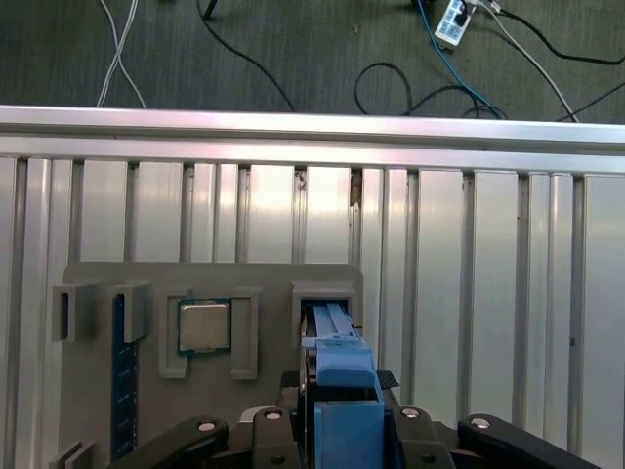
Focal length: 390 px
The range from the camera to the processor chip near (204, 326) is 25.6 centimeters.
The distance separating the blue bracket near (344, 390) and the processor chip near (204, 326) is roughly 15.4 centimeters.
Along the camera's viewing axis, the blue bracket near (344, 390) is 12.4 centimeters out.
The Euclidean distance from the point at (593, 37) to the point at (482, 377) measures 132.1 centimeters.
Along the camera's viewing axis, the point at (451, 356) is 27.3 centimeters out.
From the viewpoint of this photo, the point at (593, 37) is 113.7 centimeters away.
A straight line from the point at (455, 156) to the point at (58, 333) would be 29.1 centimeters long.
